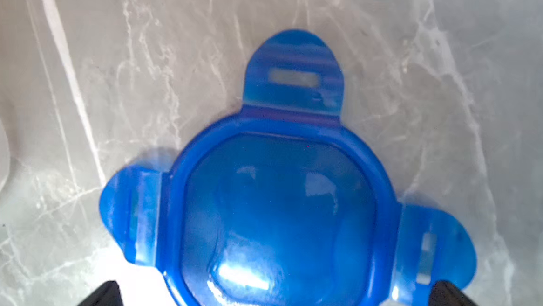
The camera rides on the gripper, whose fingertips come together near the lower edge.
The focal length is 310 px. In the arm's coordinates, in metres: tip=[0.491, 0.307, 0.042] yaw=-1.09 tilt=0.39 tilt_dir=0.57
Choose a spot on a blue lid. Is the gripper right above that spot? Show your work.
Blue lid: at (281, 229)
Where the gripper would land: (279, 263)
Offset right in the image ≈ 0.001 m
Offset up in the image ≈ 0.012 m
Image right, in the arm's axes = (cos(yaw), sin(yaw)) = (cos(-1.09), sin(-1.09)) = (0.462, -0.887)
Image up, in the arm's axes = (-sin(yaw), cos(yaw)) = (0.887, 0.462)
Move = offset right · image right + offset up · image up = 0.001 · (0.462, -0.887) + 0.012 · (0.887, 0.462) = (0.011, 0.005) m
Target = tip + move = (0.491, 0.307) + (0.011, 0.005) = (0.502, 0.312) m
Length of the move = √(0.011² + 0.005²) = 0.012 m
Lined up (within 0.02 m)? 0.012 < 0.02, so yes
